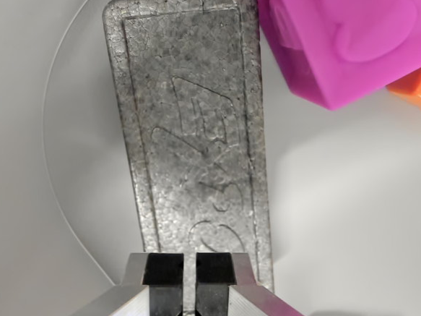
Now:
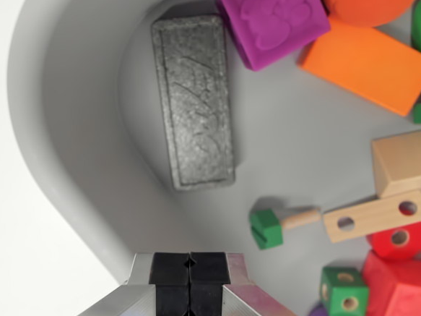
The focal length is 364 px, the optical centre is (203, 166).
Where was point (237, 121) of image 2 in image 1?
[273, 187]
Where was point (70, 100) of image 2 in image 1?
out of view
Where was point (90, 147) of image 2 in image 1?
out of view
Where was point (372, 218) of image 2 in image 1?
out of view
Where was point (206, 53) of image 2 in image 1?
[220, 69]
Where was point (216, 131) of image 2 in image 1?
[240, 217]
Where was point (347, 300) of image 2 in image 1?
out of view
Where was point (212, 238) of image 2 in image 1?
out of view
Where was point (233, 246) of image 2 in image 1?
out of view
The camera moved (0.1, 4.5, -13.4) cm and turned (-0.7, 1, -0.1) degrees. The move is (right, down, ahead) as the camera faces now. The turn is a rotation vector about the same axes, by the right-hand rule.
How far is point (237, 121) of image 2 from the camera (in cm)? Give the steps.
In image 1: (273, 187)
Lens distortion: small
Without the rotation = (273, 187) rotated by (0.7, -1, 0.1) degrees = (266, 183)
Parallax in y = 183 − 121 = 62 px
Pixels from centre = 183 − 166 = 17 px
Depth = (focal length × move down − pixels from centre × move ahead) ÷ parallax = (364 × 4.5 − 17 × (-13.4)) ÷ 62 = (1638 − (-227.8)) ÷ 62 = 1865.8 ÷ 62 = 30.1 cm
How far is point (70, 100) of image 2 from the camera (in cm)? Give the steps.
In image 1: out of view, so can't triangulate
Depth ≈ 21.4 cm
